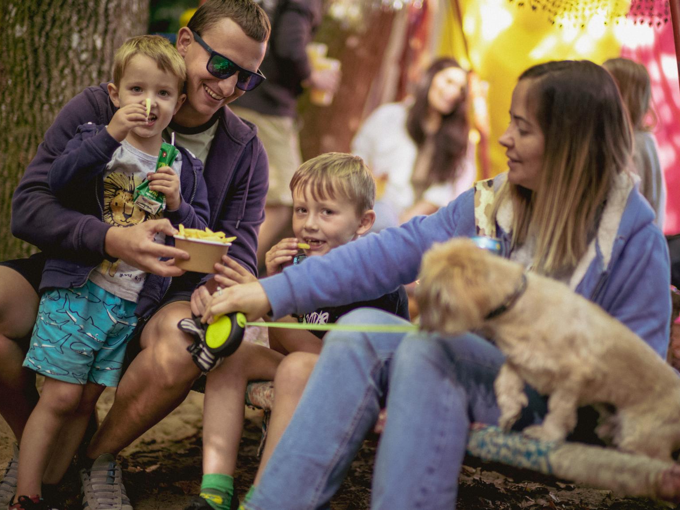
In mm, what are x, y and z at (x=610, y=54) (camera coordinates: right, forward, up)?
(2227, 5270, 1650)

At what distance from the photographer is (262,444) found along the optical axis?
82.3 inches

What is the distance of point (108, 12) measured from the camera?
3.22 metres

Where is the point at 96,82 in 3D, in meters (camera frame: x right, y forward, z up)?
(-1.24, 3.25, 0.88)

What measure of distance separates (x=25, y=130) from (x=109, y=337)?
4.99 feet

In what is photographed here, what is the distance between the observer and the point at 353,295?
80.1 inches

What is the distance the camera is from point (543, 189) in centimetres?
180

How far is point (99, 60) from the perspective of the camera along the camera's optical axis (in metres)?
3.23

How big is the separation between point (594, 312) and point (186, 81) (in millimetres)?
1631

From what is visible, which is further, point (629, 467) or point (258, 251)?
point (258, 251)

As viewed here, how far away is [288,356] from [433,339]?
0.57 metres

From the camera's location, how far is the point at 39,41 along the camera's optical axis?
10.3 ft

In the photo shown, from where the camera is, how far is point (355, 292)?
2.03 meters

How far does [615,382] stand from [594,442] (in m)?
0.28

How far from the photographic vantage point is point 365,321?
1.74 metres

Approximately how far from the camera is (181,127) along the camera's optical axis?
2.48 metres

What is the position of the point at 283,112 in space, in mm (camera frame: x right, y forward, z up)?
(-432, 4851, 1084)

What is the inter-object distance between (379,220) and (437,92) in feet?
4.24

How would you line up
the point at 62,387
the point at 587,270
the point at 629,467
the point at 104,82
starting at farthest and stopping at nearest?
1. the point at 104,82
2. the point at 62,387
3. the point at 587,270
4. the point at 629,467

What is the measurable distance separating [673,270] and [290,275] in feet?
8.70

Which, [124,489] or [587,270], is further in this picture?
[124,489]

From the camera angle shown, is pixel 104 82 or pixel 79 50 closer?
pixel 104 82

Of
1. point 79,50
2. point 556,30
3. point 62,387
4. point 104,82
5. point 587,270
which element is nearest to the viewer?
point 587,270
